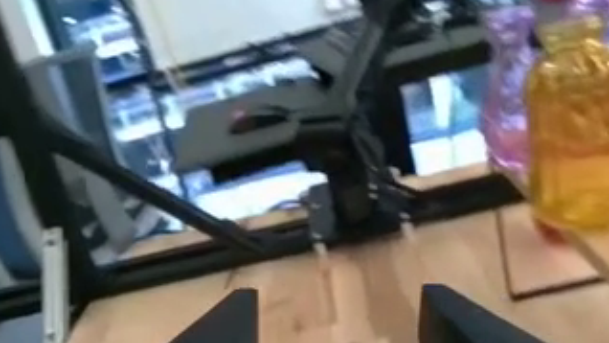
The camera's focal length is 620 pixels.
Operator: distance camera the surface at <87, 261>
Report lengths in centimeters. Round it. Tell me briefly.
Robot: The surface at <87, 261> lies at roughly 79 centimeters from the camera.
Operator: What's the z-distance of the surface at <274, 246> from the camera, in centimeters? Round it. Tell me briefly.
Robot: Along the camera's viewing axis, the surface at <274, 246> is 78 centimeters out.
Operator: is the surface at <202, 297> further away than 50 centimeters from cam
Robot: Yes.
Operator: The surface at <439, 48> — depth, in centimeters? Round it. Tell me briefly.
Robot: From the viewpoint of this photo, the surface at <439, 48> is 114 centimeters away.
